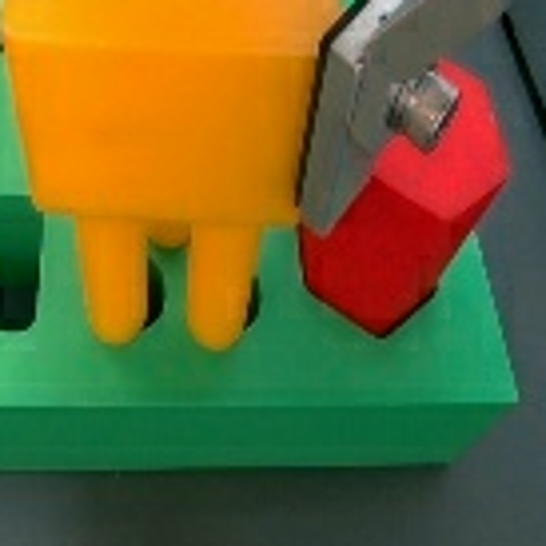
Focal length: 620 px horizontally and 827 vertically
What's the distance from my viewpoint to the surface at <276, 69>?
1. 4.2 inches
2. 6.8 inches
3. 17.5 inches
4. 10.9 inches
Answer:
1
Give me the range from the camera to the surface at <420, 508>.
1. 6.3 inches
2. 9.8 inches
Answer:
2
Which is at less depth: the surface at <81, 161> or the surface at <340, 528>?
1. the surface at <81, 161>
2. the surface at <340, 528>
Answer:
1
